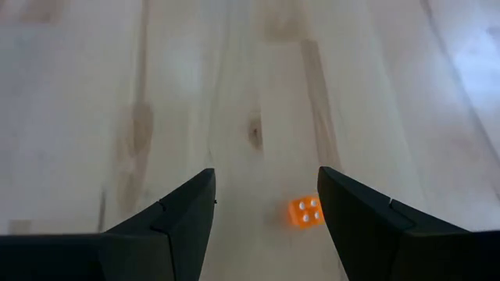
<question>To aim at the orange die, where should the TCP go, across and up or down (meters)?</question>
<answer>right 0.019, down 0.026</answer>
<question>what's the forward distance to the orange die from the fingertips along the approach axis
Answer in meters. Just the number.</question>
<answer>0.019</answer>
